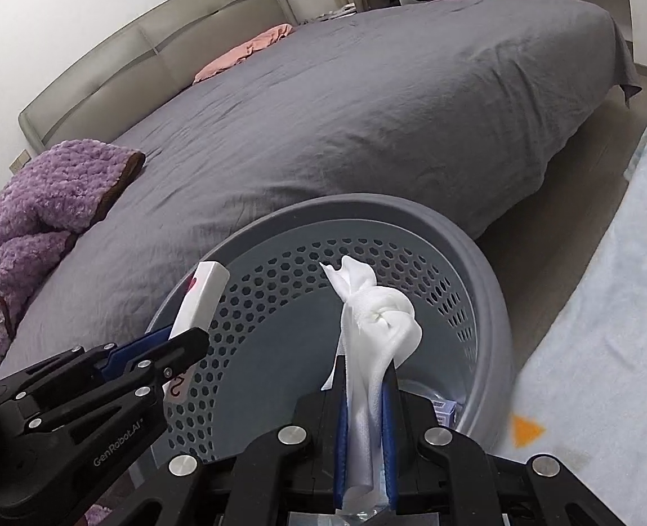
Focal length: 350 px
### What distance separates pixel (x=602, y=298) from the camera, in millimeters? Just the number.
141

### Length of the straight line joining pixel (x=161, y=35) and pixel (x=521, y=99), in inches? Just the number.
83.6

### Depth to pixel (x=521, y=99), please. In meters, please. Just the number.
0.453

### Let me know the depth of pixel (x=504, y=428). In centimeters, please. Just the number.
12.6

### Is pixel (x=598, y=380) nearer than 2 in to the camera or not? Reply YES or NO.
NO

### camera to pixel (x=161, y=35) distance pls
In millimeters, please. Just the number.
1632

